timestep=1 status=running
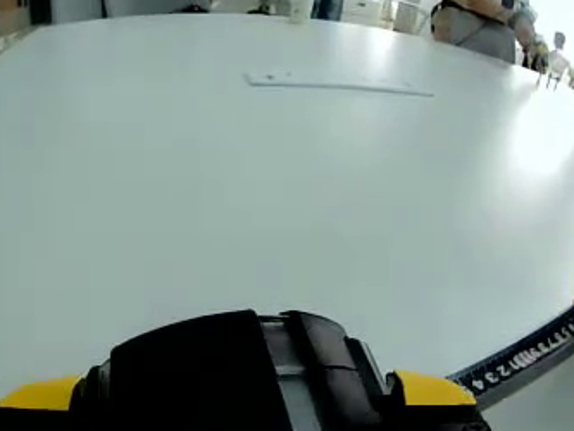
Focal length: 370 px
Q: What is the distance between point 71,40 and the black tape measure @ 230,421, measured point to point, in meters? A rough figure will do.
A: 0.82
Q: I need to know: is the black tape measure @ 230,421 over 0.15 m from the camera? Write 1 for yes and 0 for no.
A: 0
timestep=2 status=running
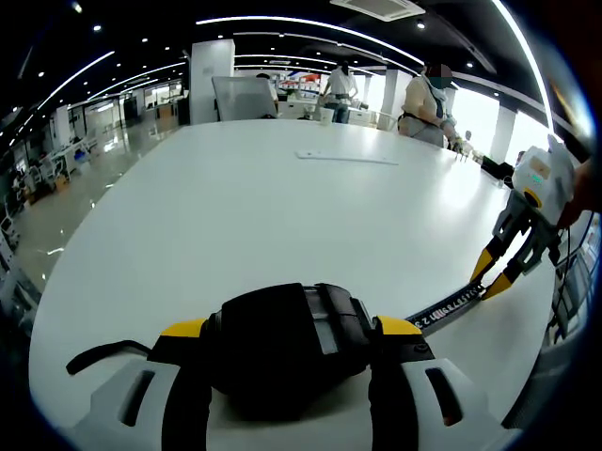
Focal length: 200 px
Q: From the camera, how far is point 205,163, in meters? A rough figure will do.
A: 0.40
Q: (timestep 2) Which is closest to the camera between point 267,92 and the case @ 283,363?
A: case @ 283,363
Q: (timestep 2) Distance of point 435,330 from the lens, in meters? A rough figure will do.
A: 0.14
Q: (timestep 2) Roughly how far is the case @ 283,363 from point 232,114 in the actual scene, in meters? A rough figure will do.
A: 1.19
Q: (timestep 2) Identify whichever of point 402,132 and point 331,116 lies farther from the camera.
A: point 402,132
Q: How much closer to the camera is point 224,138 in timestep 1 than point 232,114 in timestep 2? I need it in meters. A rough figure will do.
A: 0.63
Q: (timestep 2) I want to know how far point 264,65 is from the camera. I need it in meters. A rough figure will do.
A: 4.38
